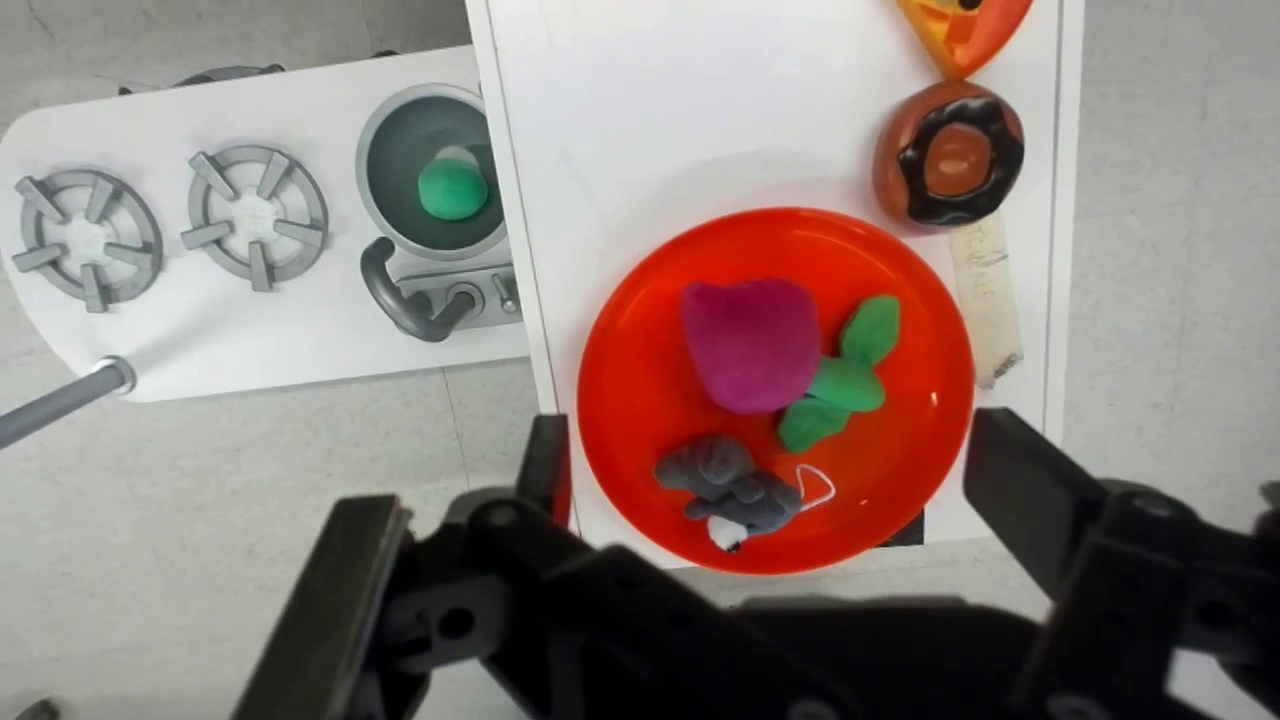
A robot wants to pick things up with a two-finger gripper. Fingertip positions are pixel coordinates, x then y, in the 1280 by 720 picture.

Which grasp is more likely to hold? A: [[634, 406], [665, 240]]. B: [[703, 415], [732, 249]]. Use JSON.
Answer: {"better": "B", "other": "slips"}

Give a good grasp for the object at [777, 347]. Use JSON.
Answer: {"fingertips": [[676, 376], [833, 290]]}

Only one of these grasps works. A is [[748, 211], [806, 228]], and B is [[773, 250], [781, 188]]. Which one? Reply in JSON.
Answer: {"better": "B", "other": "too_narrow"}

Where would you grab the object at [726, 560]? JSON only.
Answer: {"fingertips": [[660, 557], [762, 433]]}

